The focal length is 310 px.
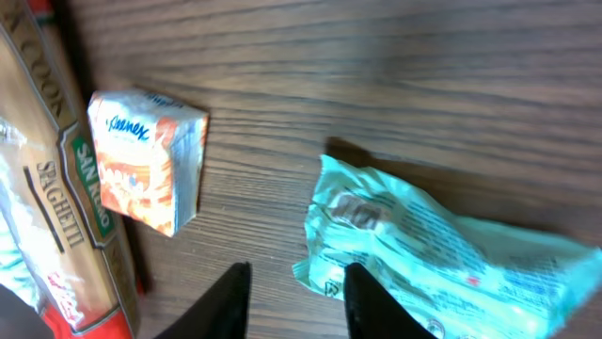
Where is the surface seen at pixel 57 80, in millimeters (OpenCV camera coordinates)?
(-122, -44, 153)

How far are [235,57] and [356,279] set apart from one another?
0.118m

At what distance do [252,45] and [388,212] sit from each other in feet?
0.337

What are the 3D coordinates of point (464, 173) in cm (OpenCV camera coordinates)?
(7.9, 0.3, 14.5)

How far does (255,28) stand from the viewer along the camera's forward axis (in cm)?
14.2

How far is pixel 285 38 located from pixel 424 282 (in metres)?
0.131

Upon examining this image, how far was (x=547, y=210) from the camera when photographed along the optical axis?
0.466ft

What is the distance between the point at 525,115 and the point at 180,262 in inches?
9.06

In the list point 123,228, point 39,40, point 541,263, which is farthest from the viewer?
point 123,228

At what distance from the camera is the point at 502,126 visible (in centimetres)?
13.2

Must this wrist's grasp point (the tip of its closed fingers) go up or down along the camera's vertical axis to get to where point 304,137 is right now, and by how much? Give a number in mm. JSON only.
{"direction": "up", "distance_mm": 51}

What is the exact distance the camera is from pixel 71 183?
0.540 ft

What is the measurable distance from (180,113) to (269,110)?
46 millimetres

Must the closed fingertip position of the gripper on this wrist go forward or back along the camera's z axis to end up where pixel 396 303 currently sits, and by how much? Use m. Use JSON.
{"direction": "back", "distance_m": 0.028}

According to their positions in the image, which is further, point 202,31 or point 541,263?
point 202,31

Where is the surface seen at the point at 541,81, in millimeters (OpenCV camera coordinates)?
(98, -35, 122)

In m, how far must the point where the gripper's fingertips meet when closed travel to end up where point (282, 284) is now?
0.124

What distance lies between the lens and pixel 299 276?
0.187 m

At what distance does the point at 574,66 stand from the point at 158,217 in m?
0.205

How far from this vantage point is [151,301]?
0.858ft

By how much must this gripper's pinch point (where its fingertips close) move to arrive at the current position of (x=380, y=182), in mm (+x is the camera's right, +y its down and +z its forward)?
(41, -28, 55)

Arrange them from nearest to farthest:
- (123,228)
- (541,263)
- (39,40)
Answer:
(541,263) → (39,40) → (123,228)

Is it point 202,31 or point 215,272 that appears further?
point 215,272

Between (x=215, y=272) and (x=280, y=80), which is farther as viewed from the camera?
(x=215, y=272)

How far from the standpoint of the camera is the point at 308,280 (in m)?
0.179

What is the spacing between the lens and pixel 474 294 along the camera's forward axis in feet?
0.440

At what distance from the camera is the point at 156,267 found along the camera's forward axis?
23.9 cm
